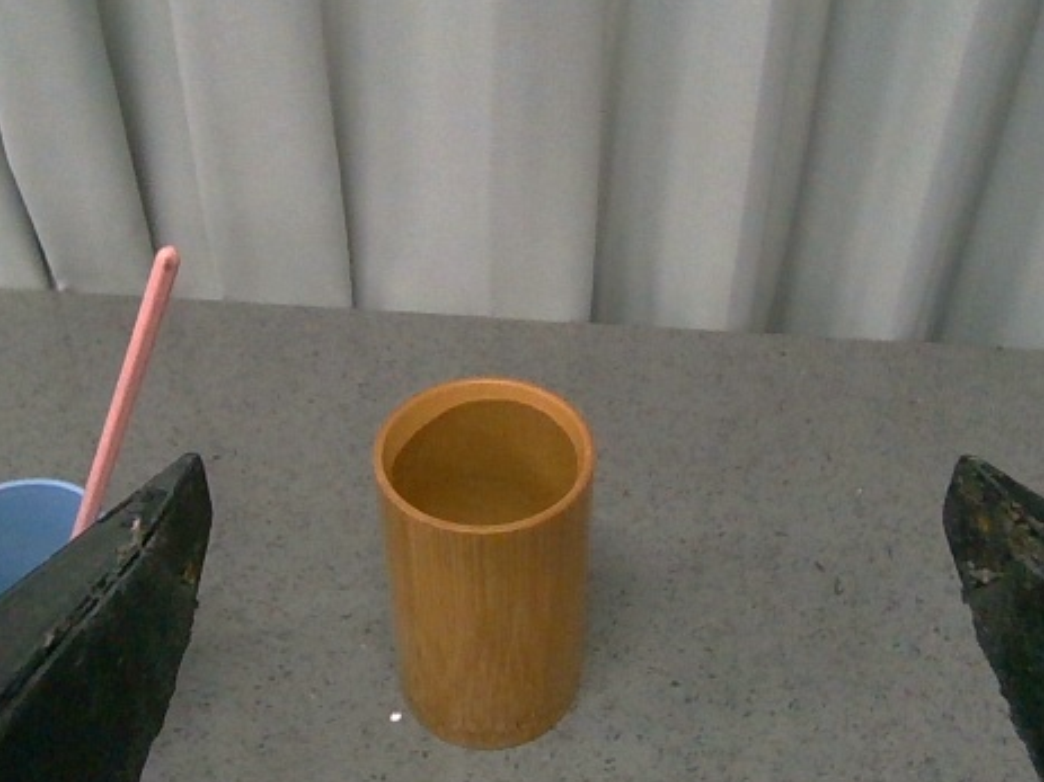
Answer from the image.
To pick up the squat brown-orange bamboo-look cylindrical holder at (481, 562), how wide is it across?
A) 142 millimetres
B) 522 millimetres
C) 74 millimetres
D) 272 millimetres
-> C
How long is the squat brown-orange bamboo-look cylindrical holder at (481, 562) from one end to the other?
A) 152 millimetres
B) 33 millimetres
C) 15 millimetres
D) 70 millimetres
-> A
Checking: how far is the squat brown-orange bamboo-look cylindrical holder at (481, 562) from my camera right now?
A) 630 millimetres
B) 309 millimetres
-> B
